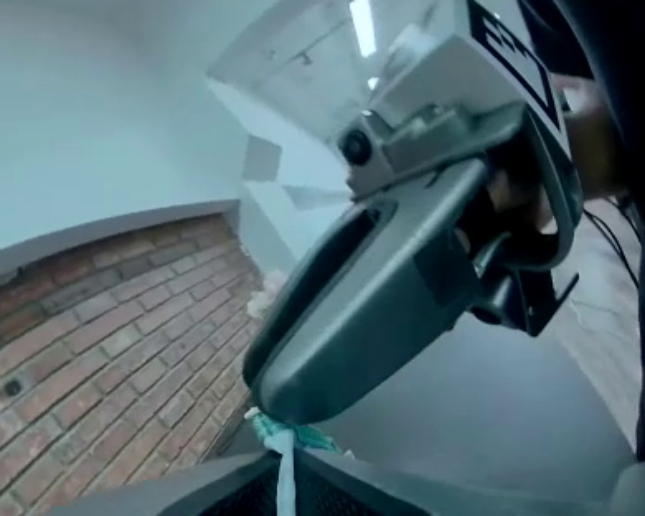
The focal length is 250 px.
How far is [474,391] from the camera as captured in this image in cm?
30.1

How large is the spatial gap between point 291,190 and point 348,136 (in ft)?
5.838

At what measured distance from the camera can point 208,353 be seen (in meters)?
0.704

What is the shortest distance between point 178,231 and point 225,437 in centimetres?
76.9

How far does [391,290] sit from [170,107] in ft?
4.781

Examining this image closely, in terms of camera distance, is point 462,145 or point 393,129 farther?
point 393,129

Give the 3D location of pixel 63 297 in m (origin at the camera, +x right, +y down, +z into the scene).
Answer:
(-0.631, 0.055, 0.422)

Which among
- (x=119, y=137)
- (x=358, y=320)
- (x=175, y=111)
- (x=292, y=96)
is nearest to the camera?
(x=358, y=320)

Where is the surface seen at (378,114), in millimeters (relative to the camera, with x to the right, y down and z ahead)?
(32, -81, 138)

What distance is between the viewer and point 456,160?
102 mm

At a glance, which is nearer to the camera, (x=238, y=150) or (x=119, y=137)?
(x=119, y=137)

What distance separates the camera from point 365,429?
34.0 centimetres

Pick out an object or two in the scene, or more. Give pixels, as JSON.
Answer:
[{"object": "pouch", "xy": [284, 513]}]

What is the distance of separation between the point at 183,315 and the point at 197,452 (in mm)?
426

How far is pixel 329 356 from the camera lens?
0.260 ft

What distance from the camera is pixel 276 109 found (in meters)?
3.030

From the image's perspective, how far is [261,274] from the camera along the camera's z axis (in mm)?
1212

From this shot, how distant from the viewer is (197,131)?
1079 millimetres
